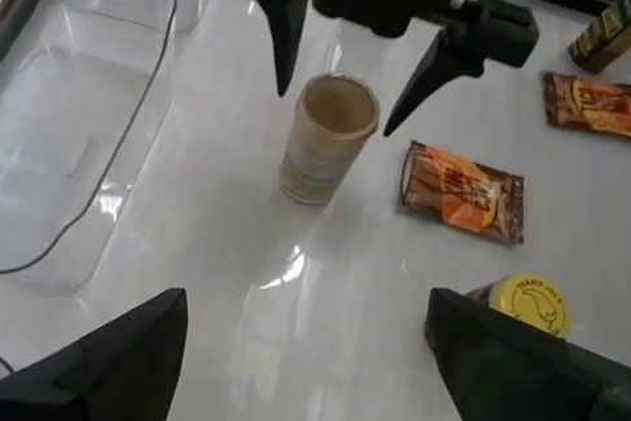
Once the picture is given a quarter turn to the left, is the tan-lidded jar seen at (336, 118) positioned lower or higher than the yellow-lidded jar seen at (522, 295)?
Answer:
lower
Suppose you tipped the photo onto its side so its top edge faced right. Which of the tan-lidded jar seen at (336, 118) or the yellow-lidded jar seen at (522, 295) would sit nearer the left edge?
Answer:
the yellow-lidded jar
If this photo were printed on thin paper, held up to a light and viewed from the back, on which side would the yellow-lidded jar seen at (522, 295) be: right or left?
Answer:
left
